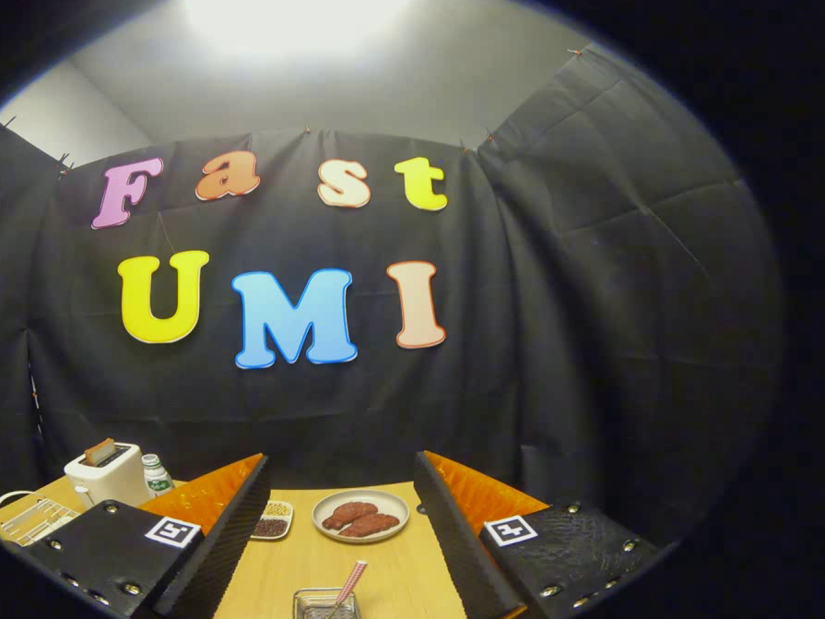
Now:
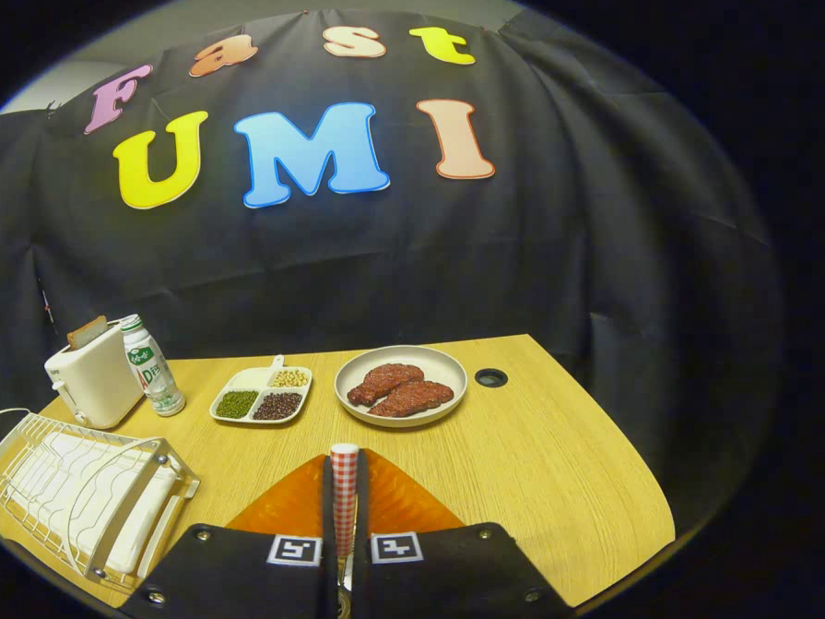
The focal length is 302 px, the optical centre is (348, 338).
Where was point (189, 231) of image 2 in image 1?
[185, 373]
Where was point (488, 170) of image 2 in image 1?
[439, 336]
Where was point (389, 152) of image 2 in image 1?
[359, 322]
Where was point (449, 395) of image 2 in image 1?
[396, 522]
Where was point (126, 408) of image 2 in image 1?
hidden
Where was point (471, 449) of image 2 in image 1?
[412, 563]
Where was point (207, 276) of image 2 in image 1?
[197, 415]
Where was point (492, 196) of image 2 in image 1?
[442, 358]
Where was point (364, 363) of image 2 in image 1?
[332, 501]
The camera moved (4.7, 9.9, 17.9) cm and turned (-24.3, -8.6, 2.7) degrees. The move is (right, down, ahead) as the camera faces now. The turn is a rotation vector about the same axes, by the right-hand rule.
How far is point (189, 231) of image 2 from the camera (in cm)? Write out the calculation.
In image 1: (185, 373)
Lens distortion: too large to triangulate
Estimated depth ~ 63.1 cm
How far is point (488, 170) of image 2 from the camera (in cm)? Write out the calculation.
In image 1: (439, 336)
Lens distortion: too large to triangulate
Estimated depth ~ 58.1 cm
